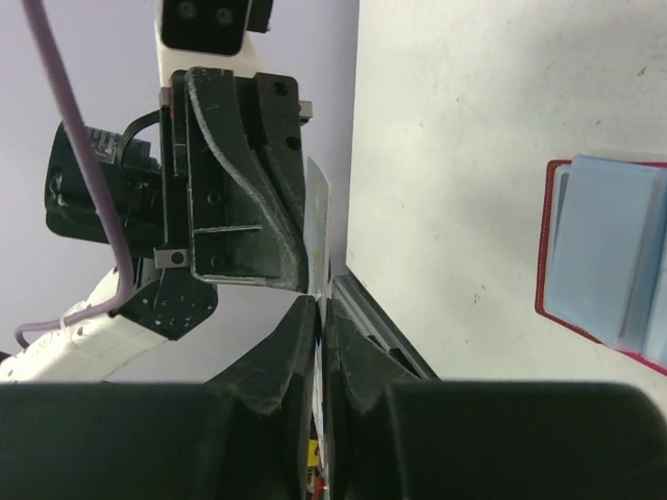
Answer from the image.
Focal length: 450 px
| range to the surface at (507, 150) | 34 cm |
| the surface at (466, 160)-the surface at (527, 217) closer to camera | the surface at (527, 217) |
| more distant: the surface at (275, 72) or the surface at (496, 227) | the surface at (275, 72) |
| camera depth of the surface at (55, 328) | 37 cm |
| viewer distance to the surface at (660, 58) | 22 cm |
